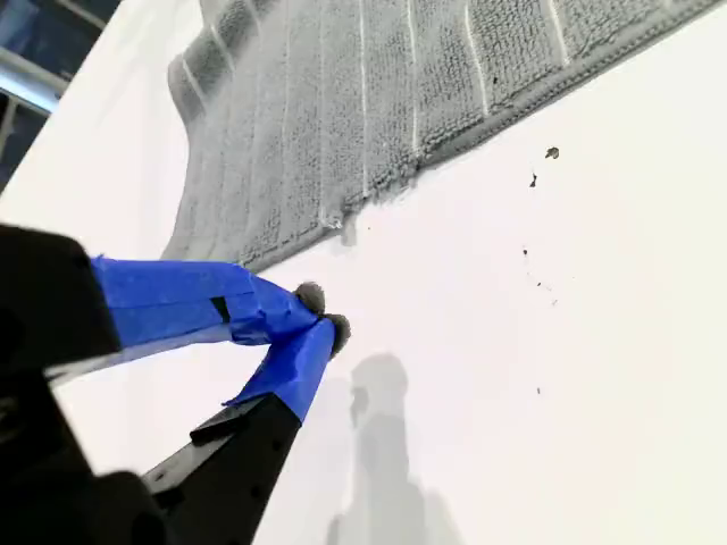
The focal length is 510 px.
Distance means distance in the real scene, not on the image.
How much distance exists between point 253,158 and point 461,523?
0.643ft

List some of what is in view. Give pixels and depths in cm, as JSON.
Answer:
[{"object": "towel", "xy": [341, 101], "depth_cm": 22.3}]

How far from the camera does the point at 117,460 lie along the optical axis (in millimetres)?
259

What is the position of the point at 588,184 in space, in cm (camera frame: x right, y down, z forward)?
(5.7, -2.3, 13.3)

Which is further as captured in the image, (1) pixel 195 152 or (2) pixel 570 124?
(1) pixel 195 152

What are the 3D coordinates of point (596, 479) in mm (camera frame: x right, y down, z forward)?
(49, 44, 110)

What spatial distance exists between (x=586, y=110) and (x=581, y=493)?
97mm

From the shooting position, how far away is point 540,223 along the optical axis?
0.139 m

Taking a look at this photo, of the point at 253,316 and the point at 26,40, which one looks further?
the point at 26,40

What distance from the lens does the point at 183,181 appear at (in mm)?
325

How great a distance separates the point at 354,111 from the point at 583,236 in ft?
0.383

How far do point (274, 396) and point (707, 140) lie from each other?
0.366 ft

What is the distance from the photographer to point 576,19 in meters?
0.150

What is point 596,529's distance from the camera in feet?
0.351

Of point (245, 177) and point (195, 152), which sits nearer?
point (245, 177)

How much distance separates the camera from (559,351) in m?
0.124

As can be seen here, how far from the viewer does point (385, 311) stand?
6.57 inches

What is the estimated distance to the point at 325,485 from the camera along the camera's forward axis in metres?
0.160
